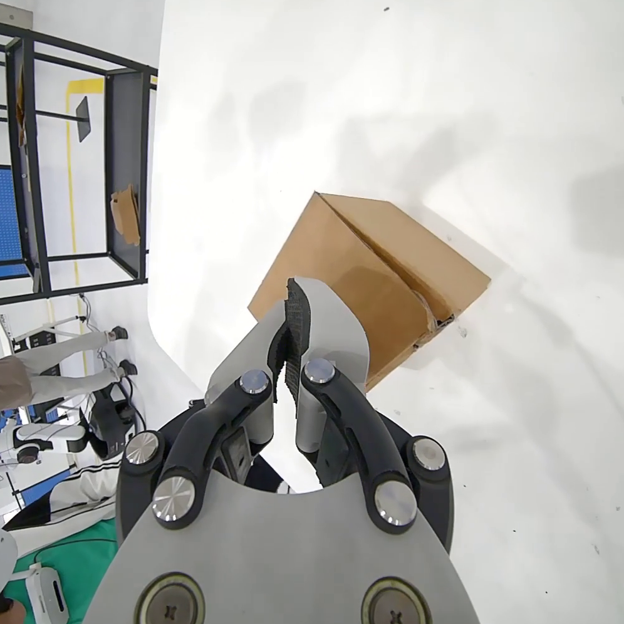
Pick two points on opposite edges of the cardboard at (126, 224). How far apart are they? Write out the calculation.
Actual size ≈ 19.0 cm
Edge pixels: (120, 191), (131, 244)
Apparent size = √((131 − 120)² + (244 − 191)²) = 54 px
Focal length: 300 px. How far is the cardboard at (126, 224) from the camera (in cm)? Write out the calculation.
Distance from the camera = focal length × actual size ÷ apparent size = 300 × 19.0 ÷ 54 = 105.6 cm
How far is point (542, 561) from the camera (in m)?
0.167
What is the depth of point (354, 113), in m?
0.198
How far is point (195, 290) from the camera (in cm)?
36.9
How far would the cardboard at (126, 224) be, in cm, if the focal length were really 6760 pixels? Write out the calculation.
Distance from the camera = focal length × actual size ÷ apparent size = 6760 × 19.0 ÷ 54 = 2378.5 cm
